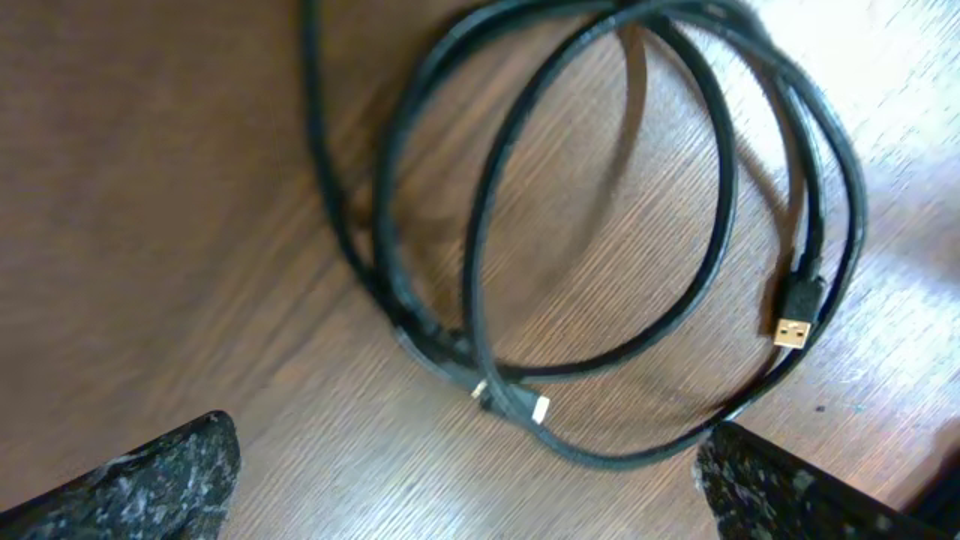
Does the gold-tipped plug at (795, 326) sit sideways between the small plug at (519, 402) and the image's right edge?
Answer:
yes
Does nudging the gold-tipped plug at (795, 326) toward the right edge of the picture mean closing in on the small plug at (519, 402) sideways?
Answer:
no
